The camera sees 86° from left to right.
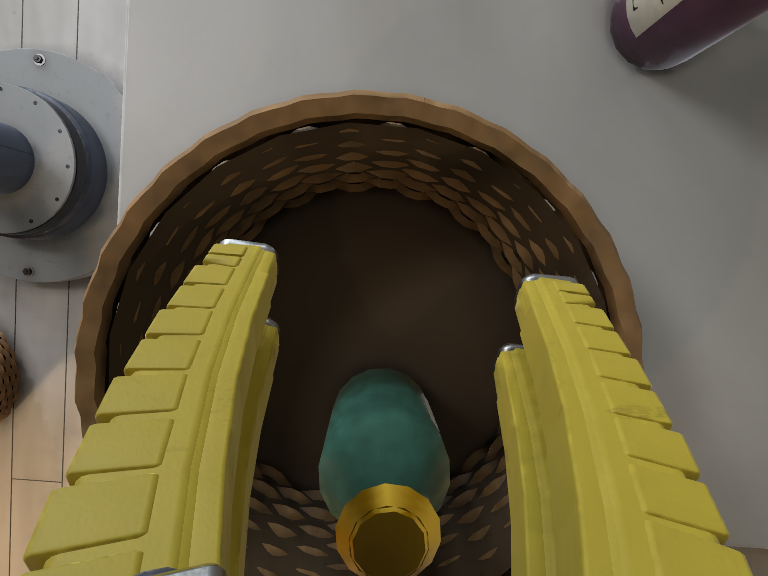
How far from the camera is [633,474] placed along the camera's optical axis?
0.072 meters

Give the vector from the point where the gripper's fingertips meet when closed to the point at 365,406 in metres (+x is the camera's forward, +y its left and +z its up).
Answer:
(0.046, 0.012, -0.045)

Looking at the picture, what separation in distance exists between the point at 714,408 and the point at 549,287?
0.234m

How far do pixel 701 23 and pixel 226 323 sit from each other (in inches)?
10.24

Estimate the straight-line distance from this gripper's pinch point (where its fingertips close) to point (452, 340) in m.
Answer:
0.123

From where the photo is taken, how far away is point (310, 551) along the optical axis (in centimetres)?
22.8

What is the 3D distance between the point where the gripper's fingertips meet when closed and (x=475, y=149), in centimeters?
9.0

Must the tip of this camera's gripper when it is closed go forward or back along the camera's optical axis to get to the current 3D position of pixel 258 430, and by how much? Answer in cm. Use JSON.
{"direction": "back", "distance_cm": 2.8}

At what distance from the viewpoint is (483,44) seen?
249 mm

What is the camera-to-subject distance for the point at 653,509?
6.6 cm

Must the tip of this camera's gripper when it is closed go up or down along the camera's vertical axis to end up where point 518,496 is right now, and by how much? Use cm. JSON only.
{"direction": "down", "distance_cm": 4.3}

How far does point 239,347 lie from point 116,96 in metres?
1.146

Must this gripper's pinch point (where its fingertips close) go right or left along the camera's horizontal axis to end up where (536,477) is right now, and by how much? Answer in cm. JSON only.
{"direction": "right", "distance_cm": 3.6}

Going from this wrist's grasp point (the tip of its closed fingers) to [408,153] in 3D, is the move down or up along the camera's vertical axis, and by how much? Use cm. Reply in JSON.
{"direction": "up", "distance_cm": 7.8}

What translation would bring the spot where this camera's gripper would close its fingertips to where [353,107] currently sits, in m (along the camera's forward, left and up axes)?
(0.027, 0.016, 0.087)

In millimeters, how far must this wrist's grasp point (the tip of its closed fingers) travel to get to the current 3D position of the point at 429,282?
114

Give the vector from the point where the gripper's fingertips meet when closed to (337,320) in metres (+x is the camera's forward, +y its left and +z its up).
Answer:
(0.111, 0.032, -0.010)

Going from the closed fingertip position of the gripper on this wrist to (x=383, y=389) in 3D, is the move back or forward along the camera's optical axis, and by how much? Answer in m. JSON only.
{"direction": "forward", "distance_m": 0.067}

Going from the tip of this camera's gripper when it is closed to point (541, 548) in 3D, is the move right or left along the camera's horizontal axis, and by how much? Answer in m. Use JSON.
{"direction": "right", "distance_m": 0.031}

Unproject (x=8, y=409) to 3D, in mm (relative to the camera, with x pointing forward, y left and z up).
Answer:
(1040, 948, -307)
